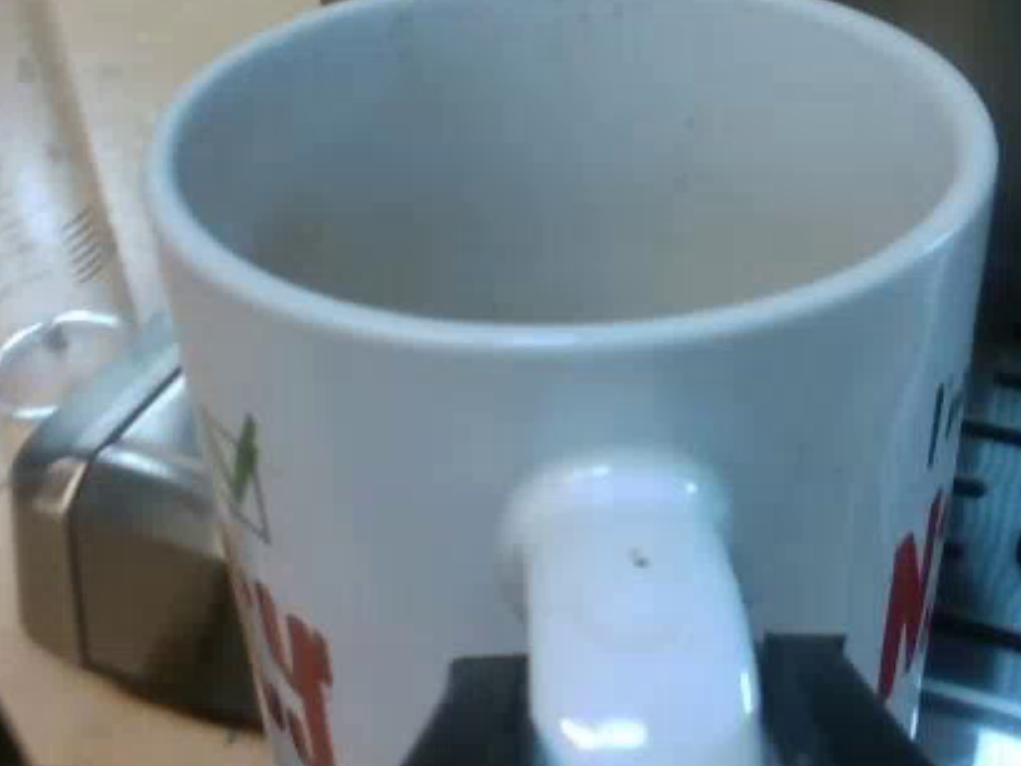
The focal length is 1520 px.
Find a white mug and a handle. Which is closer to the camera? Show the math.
White mug: at (571, 276), depth ≈ 19.5 cm
Handle: at (644, 672), depth ≈ 10.1 cm
Depths: 10.1 < 19.5
Answer: handle
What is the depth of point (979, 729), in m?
0.239
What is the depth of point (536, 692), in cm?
10.0
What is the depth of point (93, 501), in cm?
28.5
